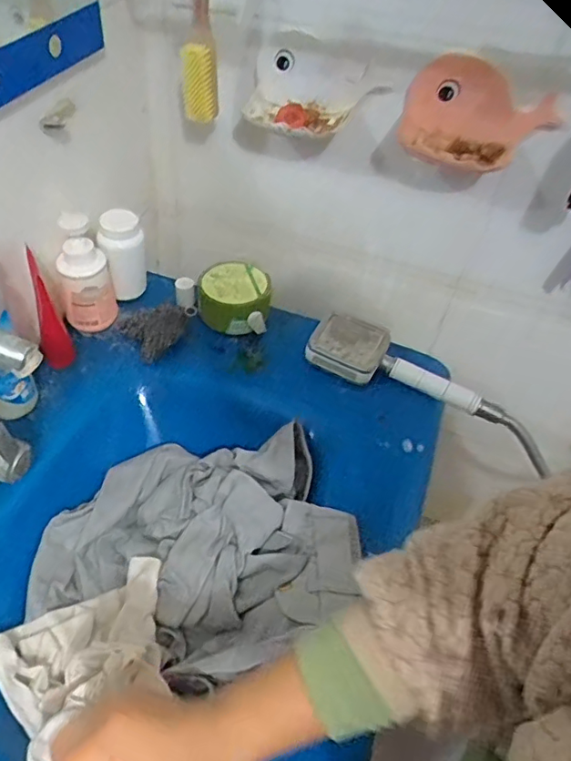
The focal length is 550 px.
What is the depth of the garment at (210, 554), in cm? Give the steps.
Opposite edges: (24, 620), (310, 457)
True span ≈ 37.0 cm
Span in pixels = √((310 - 24)² + (620 - 457)²) = 329 px
Depth = focal length · true span / span in pixels = 550 · 37.0 / 329 = 61.9 cm
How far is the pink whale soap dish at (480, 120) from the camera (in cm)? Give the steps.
Opposite edges: (432, 60), (561, 126)
True span ≈ 16.2 cm
Span in pixels = √((561 - 432)² + (126 - 60)²) = 145 px
Depth = focal length · true span / span in pixels = 550 · 16.2 / 145 = 61.4 cm
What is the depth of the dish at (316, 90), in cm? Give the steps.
Opposite edges: (257, 53), (391, 90)
True span ≈ 16.6 cm
Span in pixels = √((391 - 257)² + (90 - 53)²) = 139 px
Depth = focal length · true span / span in pixels = 550 · 16.6 / 139 = 65.7 cm
